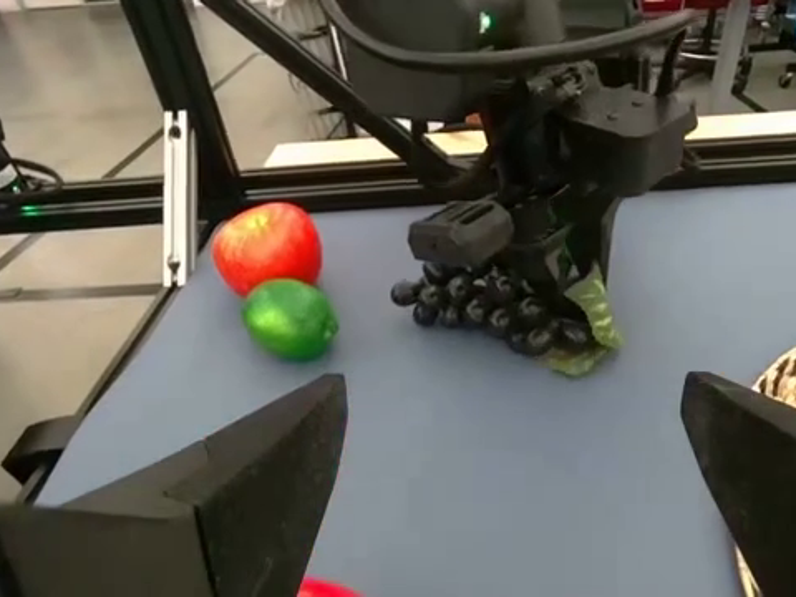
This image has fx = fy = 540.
Judging by the image, how wide do you think the lime is? Measure in millimetres. Answer: 60
How far away does the lime sit from the point where this was shot? Measure in millimetres. Answer: 328
Distance of the red apple at (266, 241) from the lens? Measure in millimetres. Answer: 364
